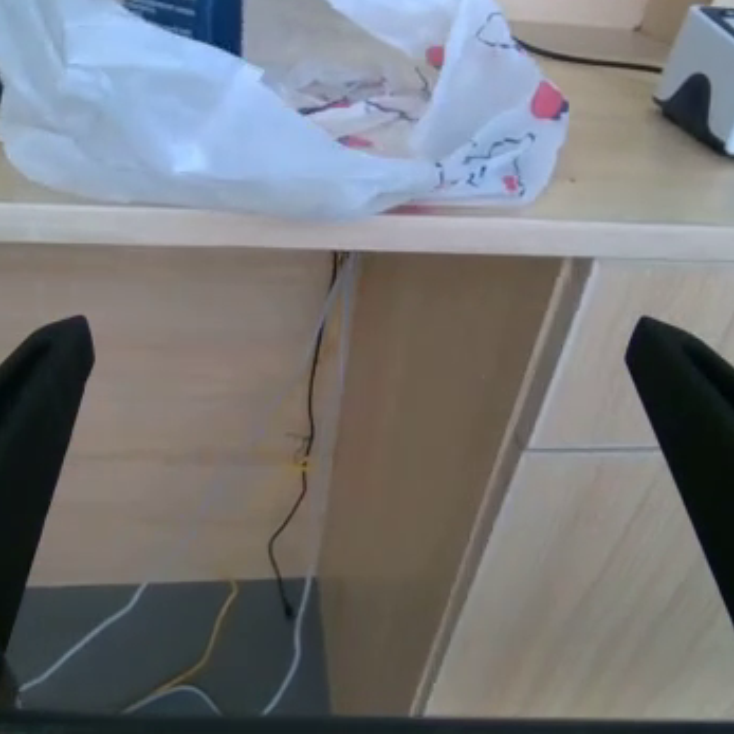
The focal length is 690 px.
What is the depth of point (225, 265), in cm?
85.3
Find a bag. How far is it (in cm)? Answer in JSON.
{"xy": [392, 108], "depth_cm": 42.8}
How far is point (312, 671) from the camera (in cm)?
112.4
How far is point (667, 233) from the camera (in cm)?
33.3
